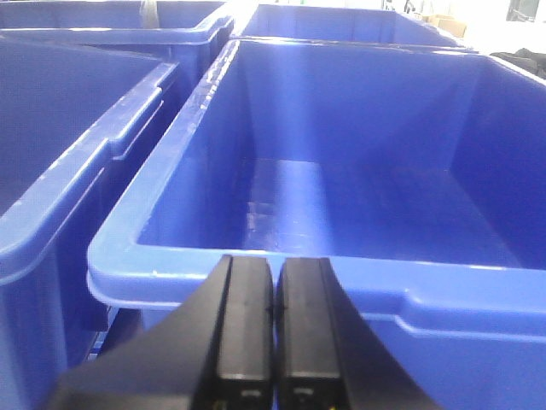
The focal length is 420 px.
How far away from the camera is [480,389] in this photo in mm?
166

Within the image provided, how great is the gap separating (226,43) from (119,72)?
0.495ft

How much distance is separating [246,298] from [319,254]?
34.5 cm

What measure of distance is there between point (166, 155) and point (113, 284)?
0.097 metres

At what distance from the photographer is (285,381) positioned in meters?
0.073

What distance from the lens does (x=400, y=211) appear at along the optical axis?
51.6 centimetres

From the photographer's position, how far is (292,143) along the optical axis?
611 mm

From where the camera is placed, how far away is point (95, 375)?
0.204ft

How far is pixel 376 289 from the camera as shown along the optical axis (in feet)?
0.471

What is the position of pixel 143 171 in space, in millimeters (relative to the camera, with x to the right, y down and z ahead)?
(-60, -8, 212)

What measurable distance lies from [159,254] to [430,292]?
0.313ft

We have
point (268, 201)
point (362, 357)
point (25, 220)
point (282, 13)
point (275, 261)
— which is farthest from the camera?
point (282, 13)

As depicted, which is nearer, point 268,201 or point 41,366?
point 41,366

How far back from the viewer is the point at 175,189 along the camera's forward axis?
220mm

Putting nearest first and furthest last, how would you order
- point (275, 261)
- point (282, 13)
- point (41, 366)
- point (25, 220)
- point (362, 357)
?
1. point (362, 357)
2. point (275, 261)
3. point (25, 220)
4. point (41, 366)
5. point (282, 13)

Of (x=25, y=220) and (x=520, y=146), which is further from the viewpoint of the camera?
(x=520, y=146)

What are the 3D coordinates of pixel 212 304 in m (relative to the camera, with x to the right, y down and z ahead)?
(-0.011, 0.025, 0.091)

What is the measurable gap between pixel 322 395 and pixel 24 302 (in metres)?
0.152

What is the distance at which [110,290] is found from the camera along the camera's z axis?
0.484 ft

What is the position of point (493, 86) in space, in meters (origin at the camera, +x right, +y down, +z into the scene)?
(0.280, -0.122, 0.518)

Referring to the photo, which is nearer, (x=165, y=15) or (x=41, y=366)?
(x=41, y=366)

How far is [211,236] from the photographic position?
14.03 inches

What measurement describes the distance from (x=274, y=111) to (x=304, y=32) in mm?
467
